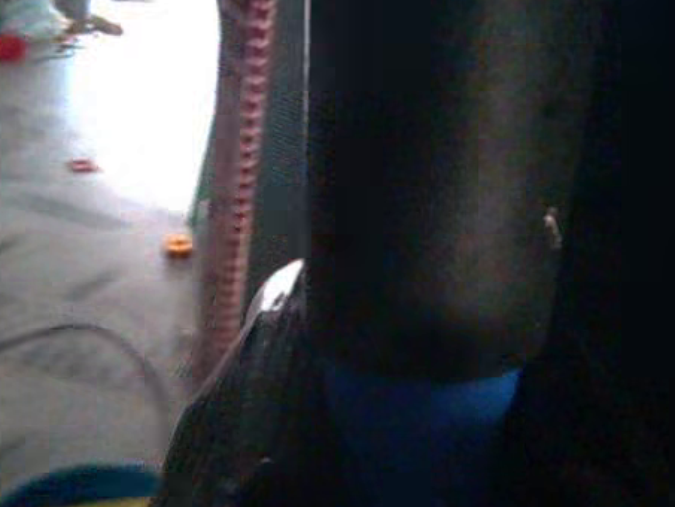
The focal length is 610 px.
The distance from the camera to the surface at column 82, row 373 is 111.9 cm.
The surface at column 495, row 500 is at a depth of 6.7 cm.
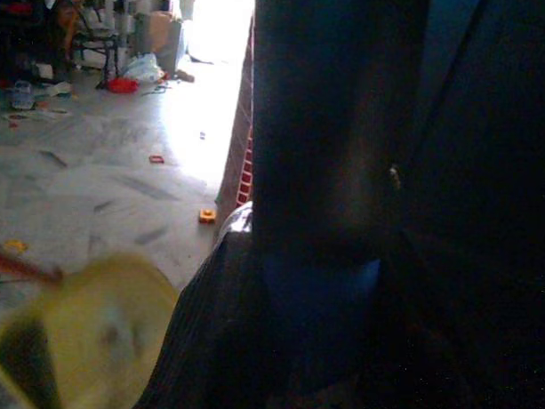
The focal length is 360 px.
The distance from the camera to the surface at column 320, row 347 is 7.0 cm.
The surface at column 315, row 322 is at a depth of 6.8 cm.
